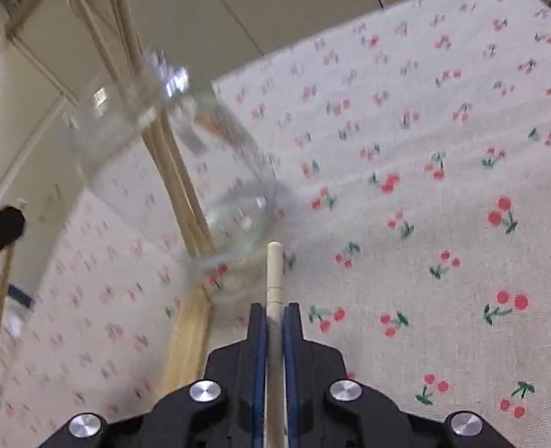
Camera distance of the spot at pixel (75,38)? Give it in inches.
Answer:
41.5 in
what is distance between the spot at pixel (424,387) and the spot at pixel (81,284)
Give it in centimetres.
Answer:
29.1 cm
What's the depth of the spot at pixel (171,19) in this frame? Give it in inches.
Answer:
38.4 in
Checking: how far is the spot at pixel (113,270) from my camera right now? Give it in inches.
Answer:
11.5 in
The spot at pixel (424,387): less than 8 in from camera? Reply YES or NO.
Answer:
YES
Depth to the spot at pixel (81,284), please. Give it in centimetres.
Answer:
30.9 cm
